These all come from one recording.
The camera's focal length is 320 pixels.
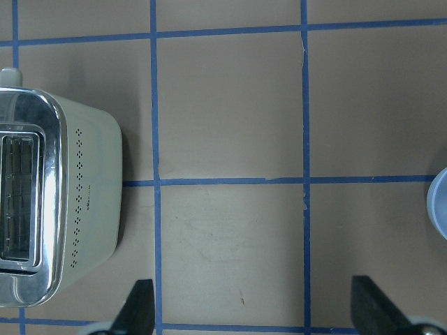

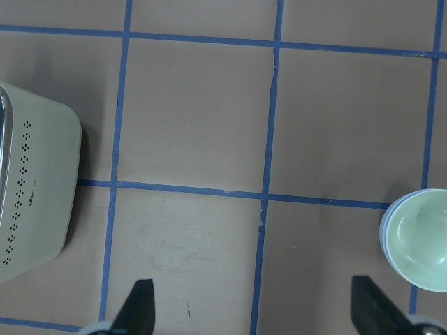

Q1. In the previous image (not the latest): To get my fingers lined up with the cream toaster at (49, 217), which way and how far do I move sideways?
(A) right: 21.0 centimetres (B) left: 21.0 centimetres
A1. B

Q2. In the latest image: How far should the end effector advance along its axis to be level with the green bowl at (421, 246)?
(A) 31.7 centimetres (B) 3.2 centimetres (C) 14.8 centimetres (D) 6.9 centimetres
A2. A

